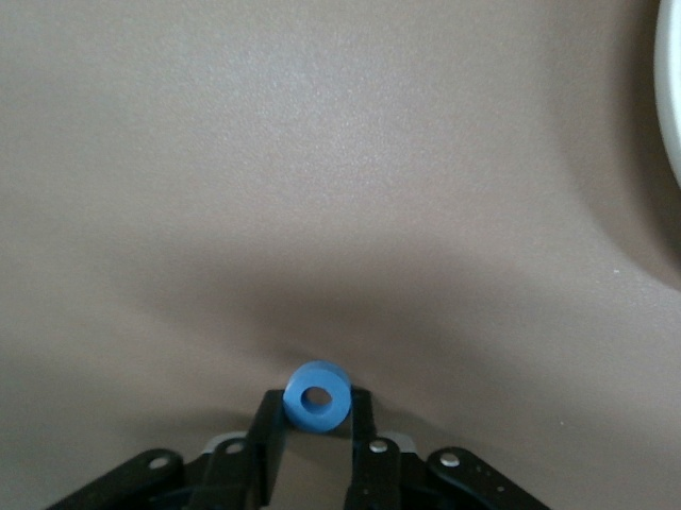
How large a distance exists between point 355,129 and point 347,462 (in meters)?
0.126

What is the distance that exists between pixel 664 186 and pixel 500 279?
67mm

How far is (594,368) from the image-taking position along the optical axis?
0.156 meters

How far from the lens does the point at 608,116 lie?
0.143 m

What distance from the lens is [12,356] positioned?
6.00 inches

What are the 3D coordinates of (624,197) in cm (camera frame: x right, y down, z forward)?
(10.1, -2.3, 14.7)

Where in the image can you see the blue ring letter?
(316,395)

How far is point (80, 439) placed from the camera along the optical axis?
157 millimetres

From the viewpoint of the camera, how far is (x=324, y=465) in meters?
0.161

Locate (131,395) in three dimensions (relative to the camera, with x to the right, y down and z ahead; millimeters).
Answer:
(-81, 52, 155)

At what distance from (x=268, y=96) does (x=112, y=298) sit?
3.63 inches

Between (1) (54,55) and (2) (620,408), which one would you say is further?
(2) (620,408)

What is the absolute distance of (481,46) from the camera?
140 millimetres

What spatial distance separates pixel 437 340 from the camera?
0.154m

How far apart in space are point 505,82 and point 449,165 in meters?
0.034

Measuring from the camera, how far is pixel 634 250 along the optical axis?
0.492 ft
